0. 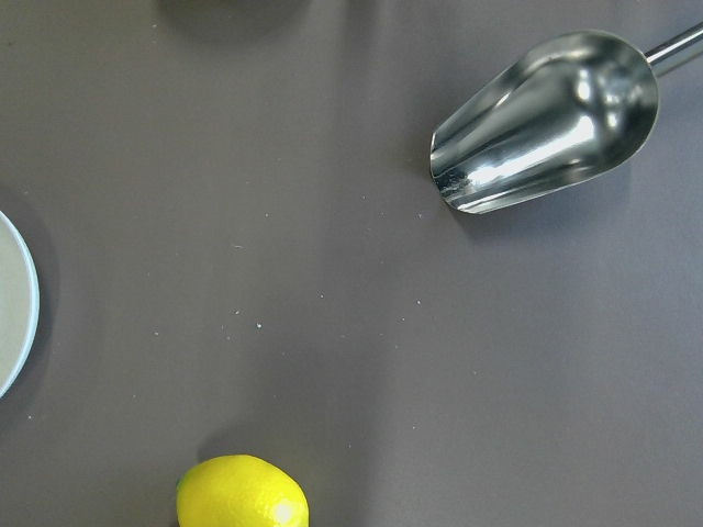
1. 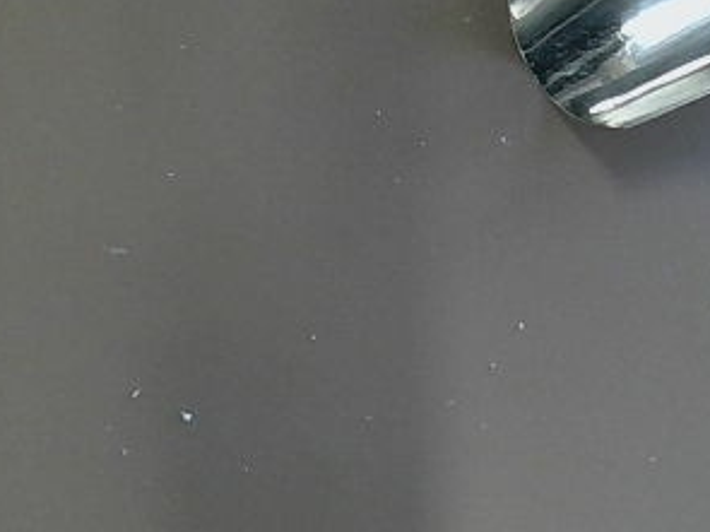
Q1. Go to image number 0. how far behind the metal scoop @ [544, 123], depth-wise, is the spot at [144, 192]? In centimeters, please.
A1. 5.9 centimetres.

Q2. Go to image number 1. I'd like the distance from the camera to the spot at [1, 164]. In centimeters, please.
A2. 40.8 centimetres.

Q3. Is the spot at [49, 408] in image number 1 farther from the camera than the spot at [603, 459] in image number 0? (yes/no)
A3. Yes.

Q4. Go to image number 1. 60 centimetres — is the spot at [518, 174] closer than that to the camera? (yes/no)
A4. Yes.

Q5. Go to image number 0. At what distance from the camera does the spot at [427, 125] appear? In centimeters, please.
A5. 38.1 centimetres.

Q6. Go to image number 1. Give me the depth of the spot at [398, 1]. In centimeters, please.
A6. 38.5 centimetres.

